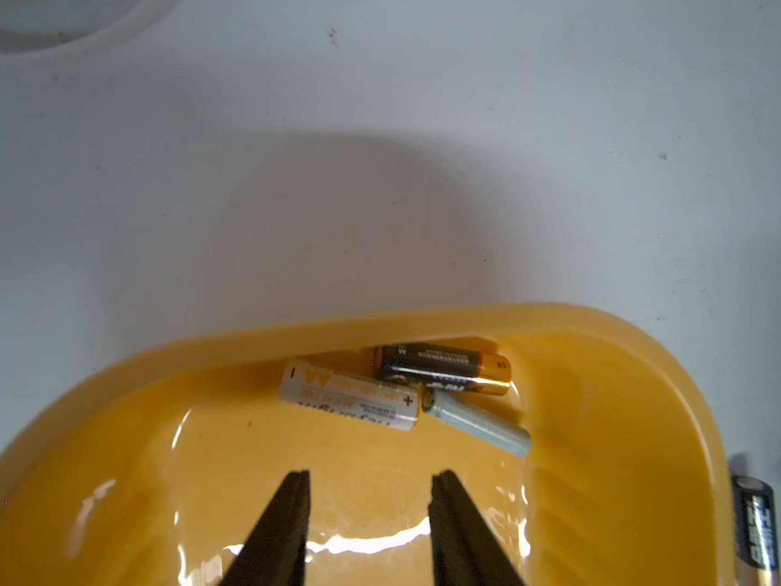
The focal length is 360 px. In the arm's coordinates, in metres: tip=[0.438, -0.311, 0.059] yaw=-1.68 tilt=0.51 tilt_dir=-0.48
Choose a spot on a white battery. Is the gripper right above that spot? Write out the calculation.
White battery: at (314, 386)
Spot straight below the gripper: (351, 426)
Gap right in the image ≈ -0.014 m
Gap up in the image ≈ 0.018 m
Image right, in the arm's axes = (cos(yaw), sin(yaw)) = (cos(-1.68), sin(-1.68)) = (-0.109, -0.994)
Image up, in the arm's axes = (-sin(yaw), cos(yaw)) = (0.994, -0.109)
Move = gap right × image right + gap up × image up = -0.014 × (-0.109, -0.994) + 0.018 × (0.994, -0.109) = (0.019, 0.012) m
New position = tip + move = (0.438, -0.311) + (0.019, 0.012) = (0.457, -0.299) m
Length of the move = √(0.019² + 0.012²) = 0.022 m
Lined up (within 0.02 m)? 0.022 ≥ 0.02, so no
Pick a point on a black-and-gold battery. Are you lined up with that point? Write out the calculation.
Black-and-gold battery: at (448, 369)
Spot straight below the gripper: (351, 426)
Gap right in the image ≈ 0.033 m
Gap up in the image ≈ 0.021 m
Image right, in the arm's axes = (cos(yaw), sin(yaw)) = (cos(-1.68), sin(-1.68)) = (-0.109, -0.994)
Image up, in the arm's axes = (-sin(yaw), cos(yaw)) = (0.994, -0.109)
Move = gap right × image right + gap up × image up = 0.033 × (-0.109, -0.994) + 0.021 × (0.994, -0.109) = (0.017, -0.035) m
New position = tip + move = (0.438, -0.311) + (0.017, -0.035) = (0.455, -0.346) m
Length of the move = √(0.017² + (-0.035)²) = 0.039 m
Lined up (within 0.02 m)? 0.039 ≥ 0.02, so no
